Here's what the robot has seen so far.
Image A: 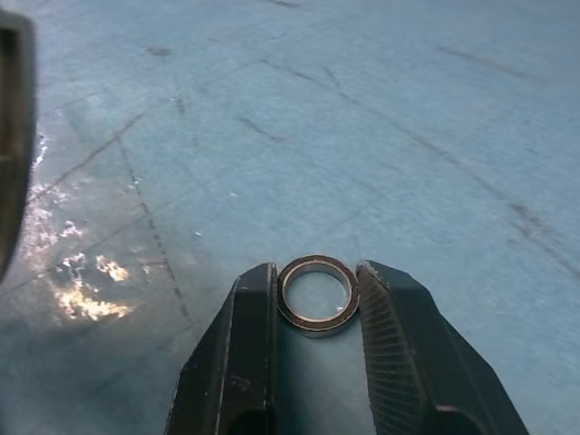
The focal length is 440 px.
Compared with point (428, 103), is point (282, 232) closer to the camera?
Yep

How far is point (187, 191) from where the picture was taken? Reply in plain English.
131 mm or so.

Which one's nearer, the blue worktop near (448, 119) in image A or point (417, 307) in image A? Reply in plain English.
Point (417, 307) in image A sits closer.

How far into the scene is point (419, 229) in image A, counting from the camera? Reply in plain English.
Point (419, 229) in image A sits about 119 mm away.

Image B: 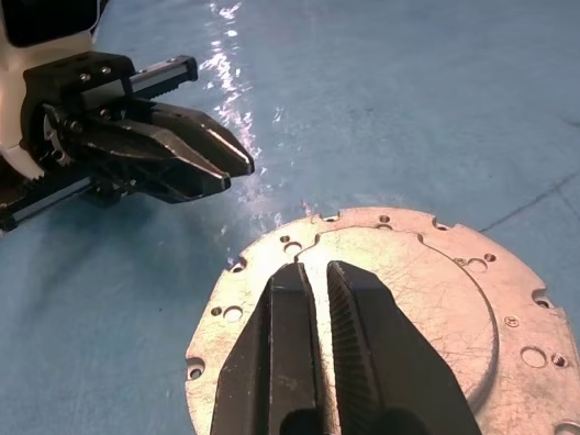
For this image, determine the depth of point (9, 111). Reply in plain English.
About 177 mm from the camera.

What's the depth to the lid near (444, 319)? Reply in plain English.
Roughly 105 mm.

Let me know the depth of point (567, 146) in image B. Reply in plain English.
216 mm.

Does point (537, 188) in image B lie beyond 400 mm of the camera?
Nope

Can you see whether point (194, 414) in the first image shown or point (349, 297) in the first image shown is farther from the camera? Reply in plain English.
Point (349, 297) in the first image shown is farther.

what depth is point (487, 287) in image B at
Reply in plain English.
Roughly 114 mm from the viewpoint.

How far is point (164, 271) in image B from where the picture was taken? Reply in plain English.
Depth: 187 mm.

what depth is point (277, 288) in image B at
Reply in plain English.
That's 87 mm.

